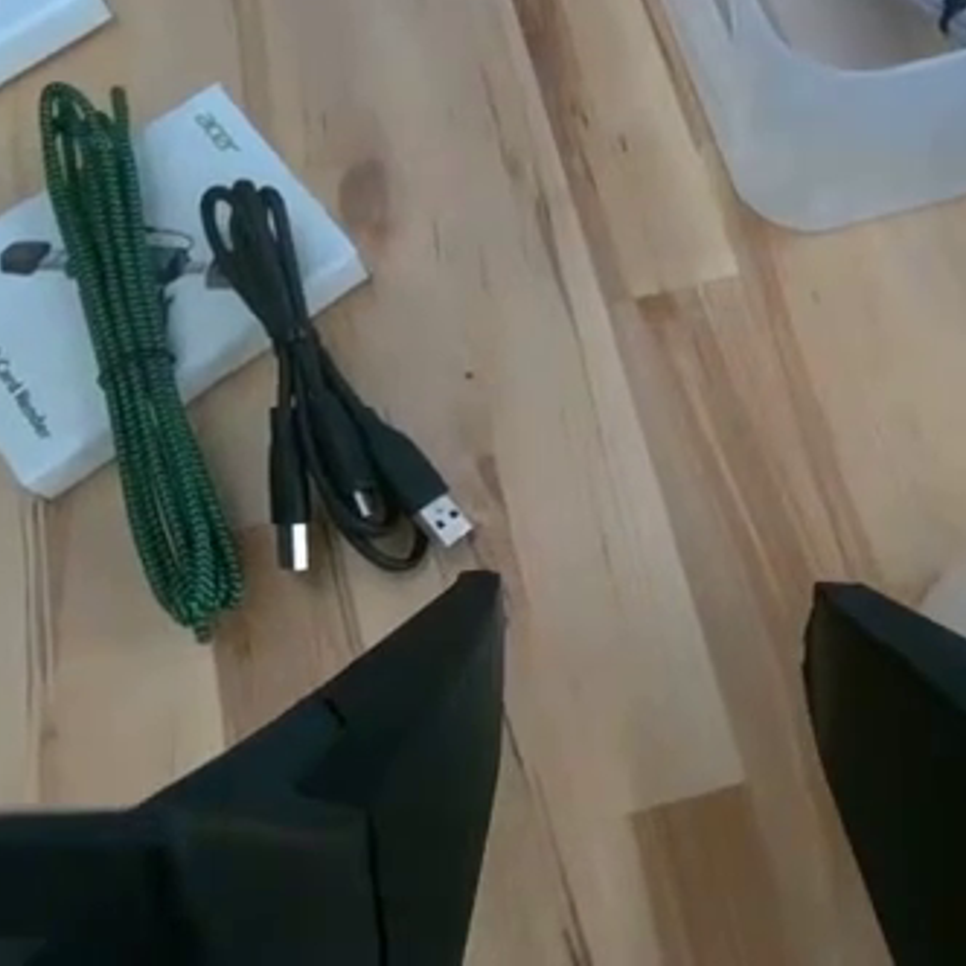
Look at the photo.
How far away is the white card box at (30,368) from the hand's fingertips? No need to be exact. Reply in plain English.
Estimated at 236 millimeters.
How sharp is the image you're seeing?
Somewhat soft and slightly blurry
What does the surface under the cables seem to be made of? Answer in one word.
Wood
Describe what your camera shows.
Your two black gripper fingers reach over a wooden surface where a green braided cord and a bundled black USB cable lie partly on a white Acer card reader box, with a translucent plastic container at the top right.
